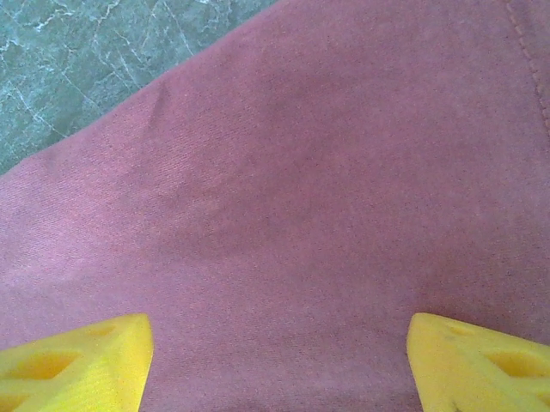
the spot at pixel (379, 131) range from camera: 9 centimeters
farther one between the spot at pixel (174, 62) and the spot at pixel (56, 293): The spot at pixel (56, 293)
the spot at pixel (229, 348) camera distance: 13 centimeters
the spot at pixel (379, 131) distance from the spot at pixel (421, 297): 5 centimeters
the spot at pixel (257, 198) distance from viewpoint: 11 centimeters
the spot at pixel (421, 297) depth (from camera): 10 centimeters
